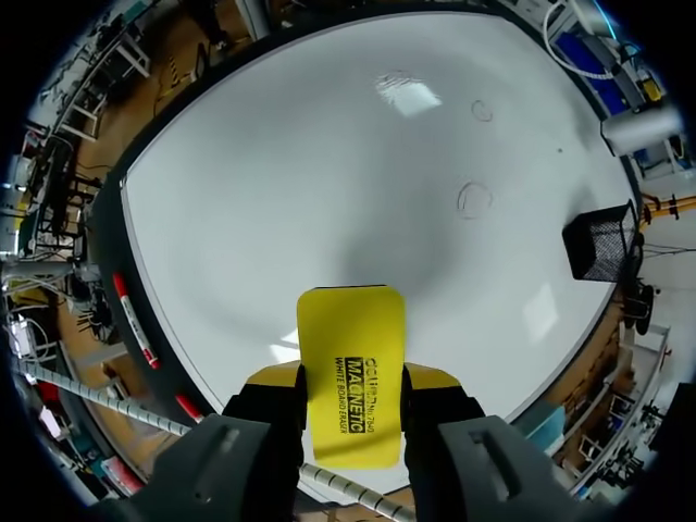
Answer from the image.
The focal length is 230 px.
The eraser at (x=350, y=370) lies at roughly 0.093 m from the camera.
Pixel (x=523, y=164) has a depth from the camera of 0.193 m.
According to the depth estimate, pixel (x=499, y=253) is 0.193 m from the camera.
